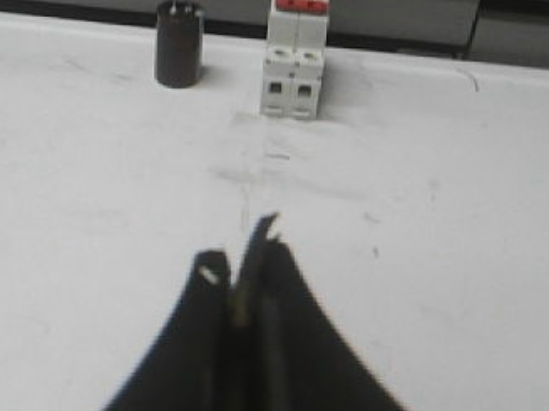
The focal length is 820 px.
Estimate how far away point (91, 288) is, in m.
0.385
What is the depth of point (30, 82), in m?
0.523
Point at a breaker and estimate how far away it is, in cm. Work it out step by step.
Position in the image: (295, 50)
Opposite edges: (266, 47), (324, 53)
Apparent size = sqrt((324 - 266)**2 + (53 - 47)**2) = 58 px
Physical size ~ 3.5 cm
Depth = focal length * physical size / apparent size = 820 * 3.5 / 58 = 49.5 cm
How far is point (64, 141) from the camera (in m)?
0.477
